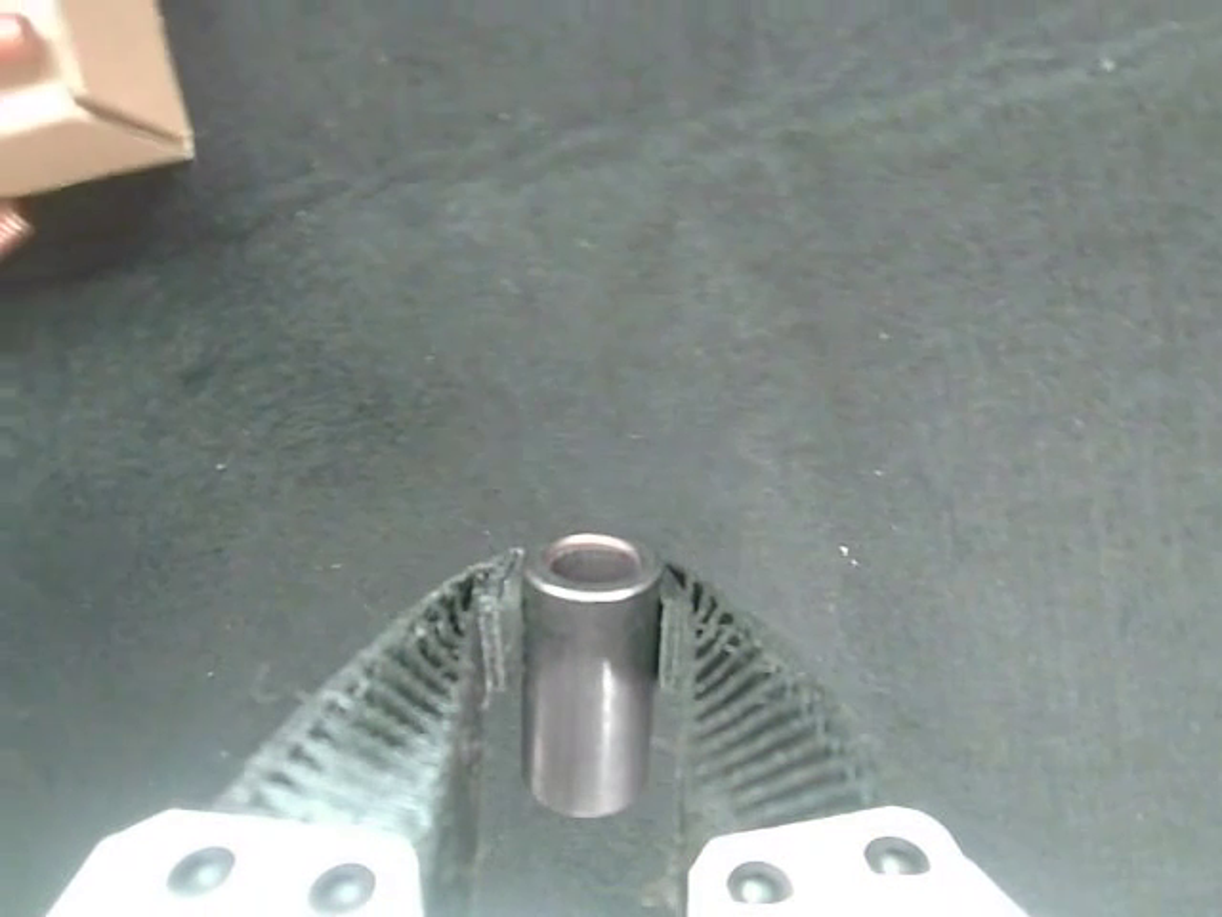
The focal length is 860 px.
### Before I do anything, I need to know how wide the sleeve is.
1.8 centimeters.

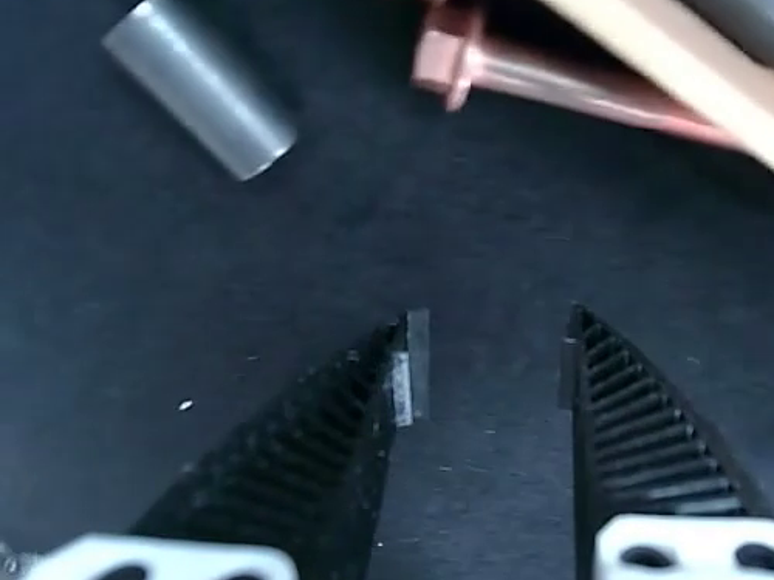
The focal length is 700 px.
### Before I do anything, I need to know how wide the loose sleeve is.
1.7 centimeters.

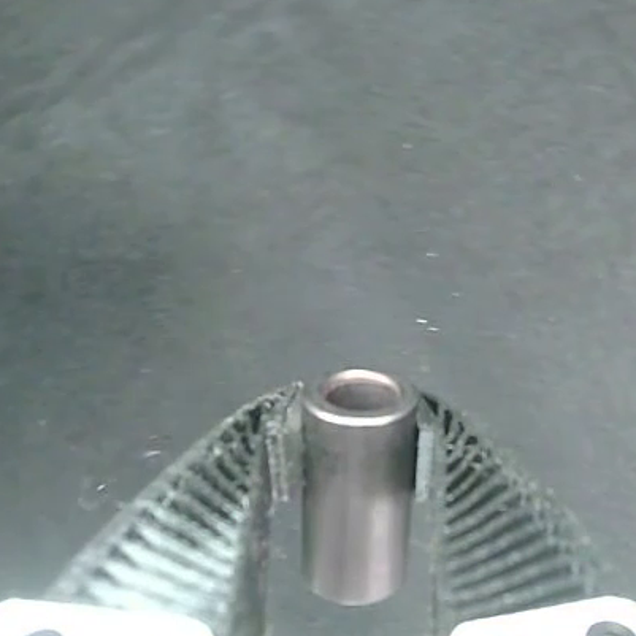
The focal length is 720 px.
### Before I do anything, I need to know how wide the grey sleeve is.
1.9 centimeters.

